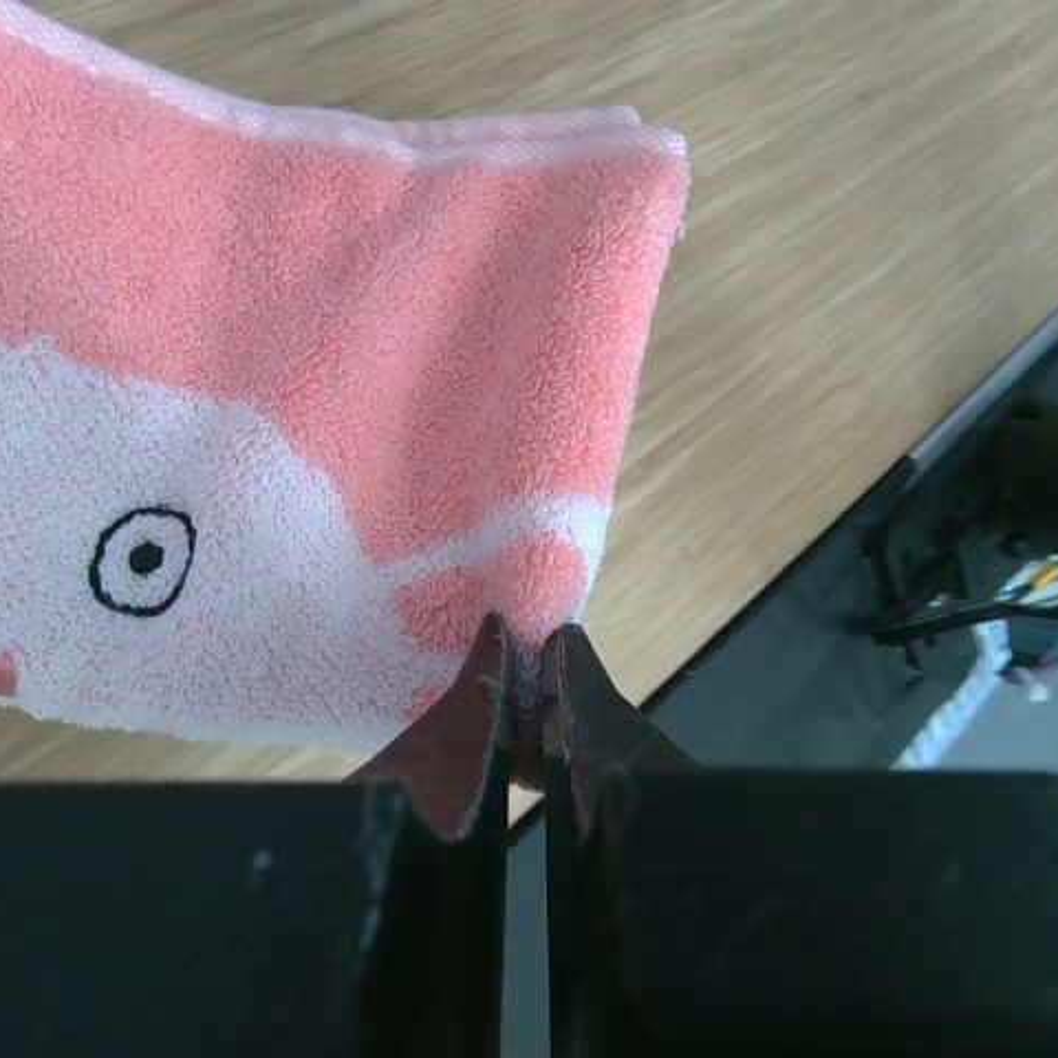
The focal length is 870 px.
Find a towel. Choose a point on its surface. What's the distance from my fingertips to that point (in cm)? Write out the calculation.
Where the fingertips would meet: pixel (535, 640), depth ≈ 14.9 cm
Towel: pixel (241, 395), depth ≈ 16.8 cm
Forward = object depth − fingertip depth = 16.8 − 14.9 = 1.9 cm
Right of the fingertips ≈ -5.8 cm
Down from the fingertips ≈ -4.5 cm
Distance = √(forward² + right² + down²) = √(1.9² + (-5.8)² + (-4.5)²) = 7.6 cm
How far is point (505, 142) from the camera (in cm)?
17.7
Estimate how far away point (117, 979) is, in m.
0.029
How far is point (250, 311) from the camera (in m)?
0.172
